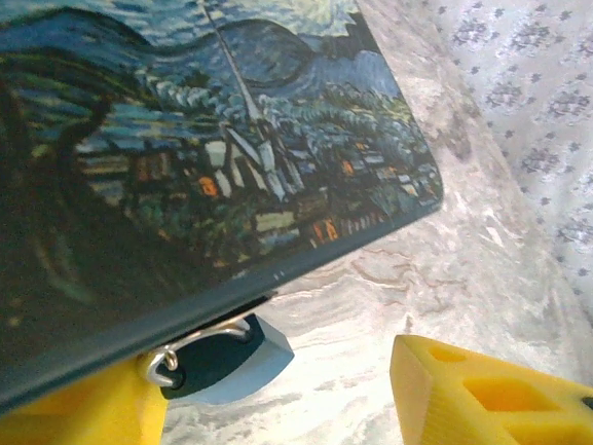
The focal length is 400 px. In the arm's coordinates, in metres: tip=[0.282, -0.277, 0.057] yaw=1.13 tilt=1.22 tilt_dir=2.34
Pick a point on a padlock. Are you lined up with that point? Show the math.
Padlock: at (217, 358)
Spot straight below the gripper: (184, 385)
Offset right in the picture ≈ -0.020 m (measured in the arm's xy plane; from this camera angle, the point appears right of the landing spot)
Offset up in the picture ≈ -0.004 m
Picture right, in the arm's axes = (cos(yaw), sin(yaw)) = (cos(1.13), sin(1.13)) = (0.427, 0.904)
Picture up, in the arm's axes = (-sin(yaw), cos(yaw)) = (-0.904, 0.427)
Move = offset right · picture right + offset up · picture up = -0.020 · (0.427, 0.904) + (-0.004) · (-0.904, 0.427) = (-0.005, -0.020) m
Target = tip + move = (0.282, -0.277) + (-0.005, -0.020) = (0.277, -0.297) m
Distance to move = √((-0.005)² + (-0.020)²) = 0.021 m
Lined up (within 0.02 m)? 0.021 ≥ 0.02, so no
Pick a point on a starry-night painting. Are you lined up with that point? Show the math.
Starry-night painting: at (179, 134)
Spot straight below the gripper: (184, 385)
Offset right in the picture ≈ -0.048 m
Offset up in the picture ≈ 0.018 m
Picture right, in the arm's axes = (cos(yaw), sin(yaw)) = (cos(1.13), sin(1.13)) = (0.427, 0.904)
Picture up, in the arm's axes = (-sin(yaw), cos(yaw)) = (-0.904, 0.427)
Move = offset right · picture right + offset up · picture up = -0.048 · (0.427, 0.904) + 0.018 · (-0.904, 0.427) = (-0.037, -0.036) m
Target = tip + move = (0.282, -0.277) + (-0.037, -0.036) = (0.245, -0.313) m
Distance to move = √((-0.037)² + (-0.036)²) = 0.052 m
Lined up (within 0.02 m)? 0.052 ≥ 0.02, so no
